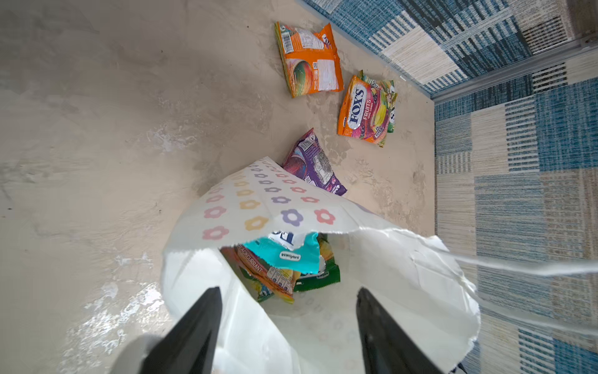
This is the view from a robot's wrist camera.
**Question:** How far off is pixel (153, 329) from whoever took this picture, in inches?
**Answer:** about 11.5 in

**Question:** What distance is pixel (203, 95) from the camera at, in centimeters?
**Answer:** about 34.8 cm

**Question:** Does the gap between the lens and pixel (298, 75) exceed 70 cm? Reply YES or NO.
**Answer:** NO

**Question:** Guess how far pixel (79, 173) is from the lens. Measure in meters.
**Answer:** about 0.262 m

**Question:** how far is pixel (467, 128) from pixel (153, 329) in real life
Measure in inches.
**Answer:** about 39.7 in

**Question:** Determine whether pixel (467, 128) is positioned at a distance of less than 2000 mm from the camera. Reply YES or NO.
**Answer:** YES

